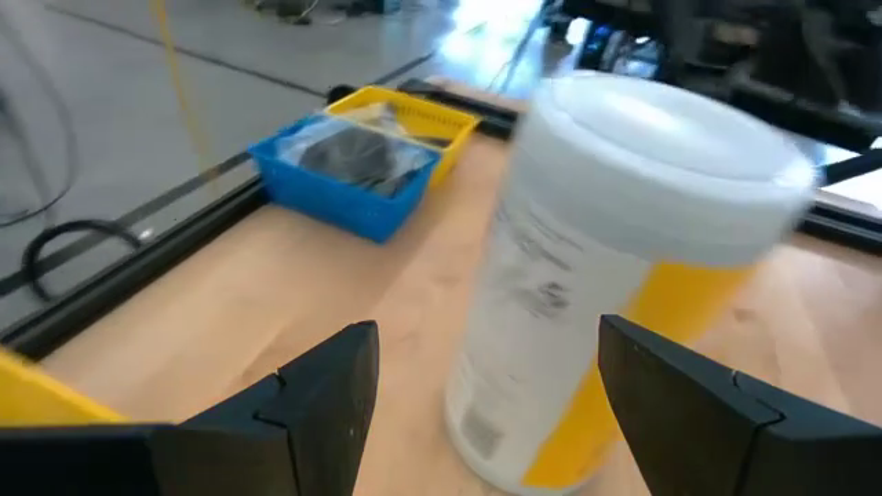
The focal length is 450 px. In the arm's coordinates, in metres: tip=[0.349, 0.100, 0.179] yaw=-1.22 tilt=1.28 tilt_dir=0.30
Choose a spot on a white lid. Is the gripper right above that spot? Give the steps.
White lid: pixel (656, 163)
Where the gripper would land: below the image
Offset right in the image: about 0.050 m
Offset up in the image: about 0.049 m
Image right, in the arm's axes = (cos(yaw), sin(yaw)) = (cos(-1.22), sin(-1.22)) = (0.344, -0.939)
Image up, in the arm's axes = (-sin(yaw), cos(yaw)) = (0.939, 0.344)
Move = offset right * image right + offset up * image up = 0.050 * (0.344, -0.939) + 0.049 * (0.939, 0.344) = (0.063, -0.030) m
Target = tip + move = (0.349, 0.100) + (0.063, -0.030) = (0.412, 0.070) m
Length of the move = sqrt(0.063^2 + (-0.030)^2) = 0.070 m
Lined up (within 0.02 m)? 0.070 >= 0.02, so no
